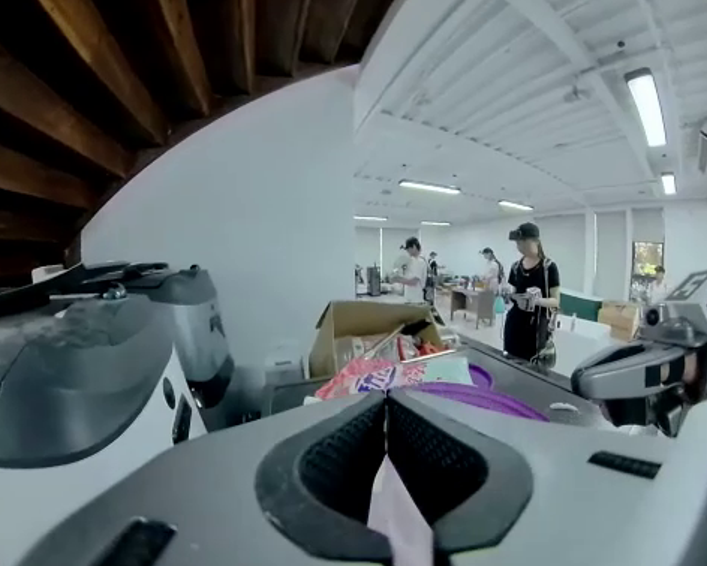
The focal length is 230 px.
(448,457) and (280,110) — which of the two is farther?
(280,110)

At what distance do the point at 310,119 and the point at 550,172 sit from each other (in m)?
3.67

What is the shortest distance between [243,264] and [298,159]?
671mm

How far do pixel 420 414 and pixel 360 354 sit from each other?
0.90 meters

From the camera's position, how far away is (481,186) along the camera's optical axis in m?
3.57

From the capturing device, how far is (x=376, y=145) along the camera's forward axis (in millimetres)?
2563

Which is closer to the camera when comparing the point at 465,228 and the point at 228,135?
the point at 228,135

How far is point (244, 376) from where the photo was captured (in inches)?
47.89

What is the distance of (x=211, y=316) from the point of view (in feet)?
2.91

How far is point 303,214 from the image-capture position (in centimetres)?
127.0

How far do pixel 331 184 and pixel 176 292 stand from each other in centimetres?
101.3

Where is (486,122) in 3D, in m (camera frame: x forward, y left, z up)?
(1.816, -1.348, 1.709)

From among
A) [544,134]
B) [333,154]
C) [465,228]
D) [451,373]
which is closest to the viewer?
[451,373]

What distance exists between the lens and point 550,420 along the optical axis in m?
0.27

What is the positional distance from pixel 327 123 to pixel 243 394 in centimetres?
170.6

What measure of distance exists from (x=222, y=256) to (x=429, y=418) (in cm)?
129.1

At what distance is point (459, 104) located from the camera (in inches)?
64.18

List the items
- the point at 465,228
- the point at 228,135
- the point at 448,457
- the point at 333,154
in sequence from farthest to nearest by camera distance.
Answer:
1. the point at 465,228
2. the point at 333,154
3. the point at 228,135
4. the point at 448,457

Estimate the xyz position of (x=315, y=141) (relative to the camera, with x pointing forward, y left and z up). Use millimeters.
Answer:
(1238, 247, 854)

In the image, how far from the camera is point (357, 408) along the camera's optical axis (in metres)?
0.09

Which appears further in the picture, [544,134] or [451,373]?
[544,134]

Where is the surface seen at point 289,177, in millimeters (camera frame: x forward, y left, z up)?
(1209, 371, 597)

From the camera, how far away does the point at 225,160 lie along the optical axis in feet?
3.52
